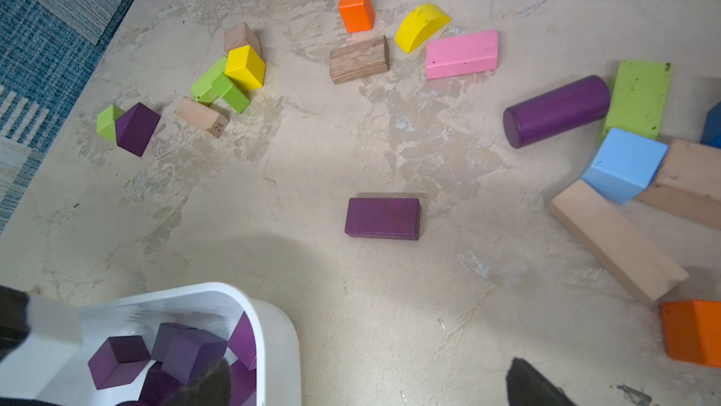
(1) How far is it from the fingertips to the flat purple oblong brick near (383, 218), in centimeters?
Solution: 14.2 cm
